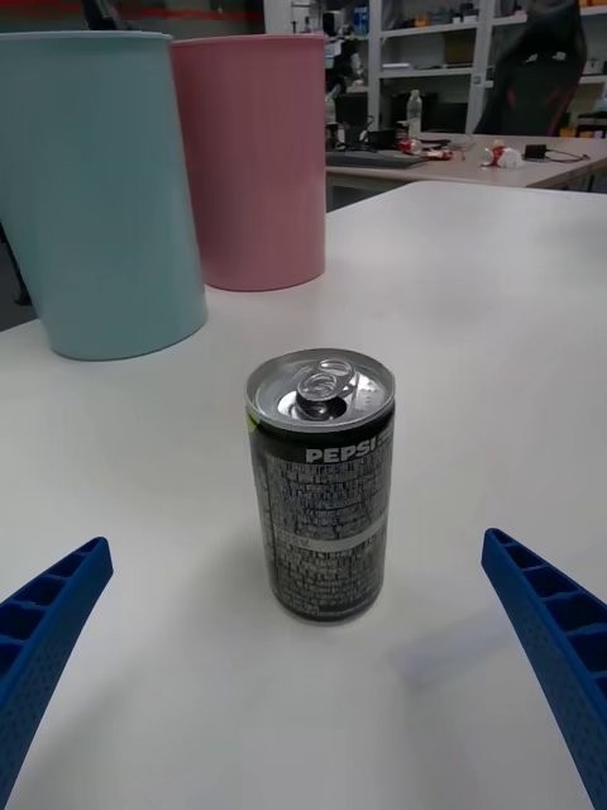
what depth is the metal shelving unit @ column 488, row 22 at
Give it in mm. 5646
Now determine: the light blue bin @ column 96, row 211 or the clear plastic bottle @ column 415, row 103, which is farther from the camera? clear plastic bottle
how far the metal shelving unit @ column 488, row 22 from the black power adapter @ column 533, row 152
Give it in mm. 5418
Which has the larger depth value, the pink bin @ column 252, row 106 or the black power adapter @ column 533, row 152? black power adapter
